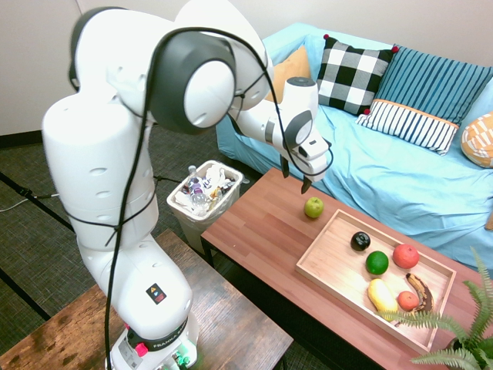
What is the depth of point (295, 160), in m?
0.864
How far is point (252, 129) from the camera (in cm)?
71.5
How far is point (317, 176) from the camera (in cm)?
80.8
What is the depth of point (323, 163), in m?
0.794
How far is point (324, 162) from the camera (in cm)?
79.4
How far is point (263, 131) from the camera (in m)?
0.700
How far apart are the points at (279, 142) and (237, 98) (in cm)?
22.7
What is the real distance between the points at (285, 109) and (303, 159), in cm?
19.1
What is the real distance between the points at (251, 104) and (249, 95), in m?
0.029
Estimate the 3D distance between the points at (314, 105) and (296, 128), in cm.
10.1
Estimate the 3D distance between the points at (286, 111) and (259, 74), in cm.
22.0
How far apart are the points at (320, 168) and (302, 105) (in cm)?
18.6
